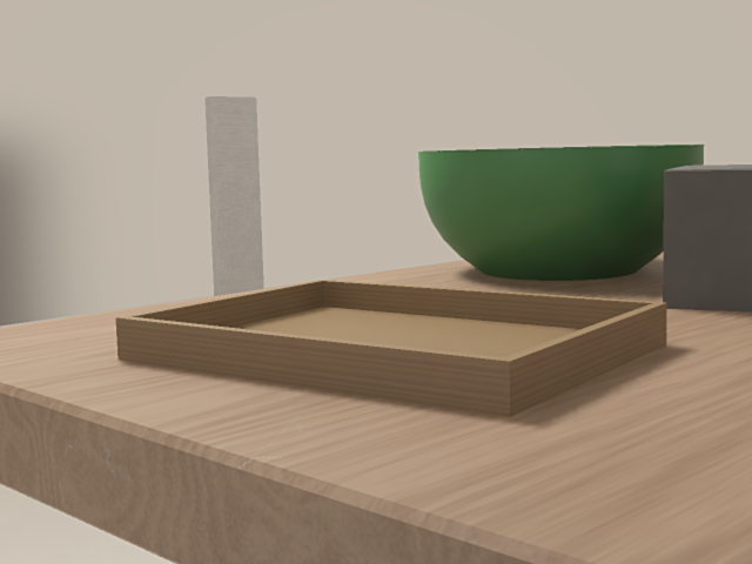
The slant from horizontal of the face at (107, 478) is 90 degrees.
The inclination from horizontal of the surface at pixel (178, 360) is 90 degrees.
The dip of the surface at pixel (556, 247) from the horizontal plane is 52 degrees.
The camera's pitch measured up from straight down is 83 degrees.
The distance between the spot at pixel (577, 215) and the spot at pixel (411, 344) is 15.5 centimetres.
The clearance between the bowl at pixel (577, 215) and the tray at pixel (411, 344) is 9.2 centimetres.
